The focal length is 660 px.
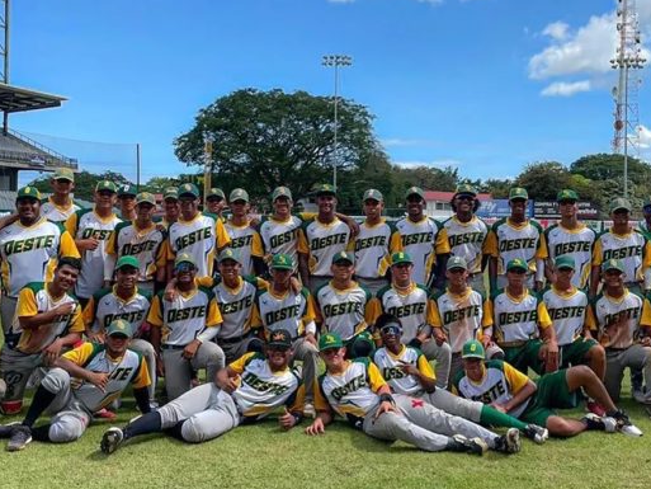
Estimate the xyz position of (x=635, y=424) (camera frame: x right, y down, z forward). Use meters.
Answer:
(2.63, 1.53, 5.51)

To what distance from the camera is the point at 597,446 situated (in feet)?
16.1

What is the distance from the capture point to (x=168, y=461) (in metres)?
4.76

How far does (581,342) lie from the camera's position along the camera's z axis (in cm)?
603

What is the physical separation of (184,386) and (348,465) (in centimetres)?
218

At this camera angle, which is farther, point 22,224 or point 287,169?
point 287,169

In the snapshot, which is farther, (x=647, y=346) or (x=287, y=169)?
(x=287, y=169)

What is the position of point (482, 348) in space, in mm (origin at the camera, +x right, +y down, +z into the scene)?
(1303, 861, 5436)

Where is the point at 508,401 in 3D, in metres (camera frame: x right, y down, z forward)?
(1.51, 1.30, 5.41)

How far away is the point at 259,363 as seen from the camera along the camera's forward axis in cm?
578

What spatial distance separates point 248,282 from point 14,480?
2768mm

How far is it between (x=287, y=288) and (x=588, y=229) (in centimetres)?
320

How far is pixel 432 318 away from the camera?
20.3 feet

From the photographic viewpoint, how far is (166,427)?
5.27 meters

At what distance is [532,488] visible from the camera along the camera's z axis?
13.6 ft

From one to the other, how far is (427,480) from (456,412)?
1067 mm

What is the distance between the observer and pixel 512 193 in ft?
23.3

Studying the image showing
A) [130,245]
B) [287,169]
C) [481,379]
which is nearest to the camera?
[481,379]

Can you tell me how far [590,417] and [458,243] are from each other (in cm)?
230

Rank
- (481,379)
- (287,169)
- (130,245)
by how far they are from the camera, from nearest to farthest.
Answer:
1. (481,379)
2. (130,245)
3. (287,169)

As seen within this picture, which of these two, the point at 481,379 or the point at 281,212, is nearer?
the point at 481,379

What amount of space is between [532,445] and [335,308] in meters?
2.18

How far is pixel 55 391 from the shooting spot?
537 cm
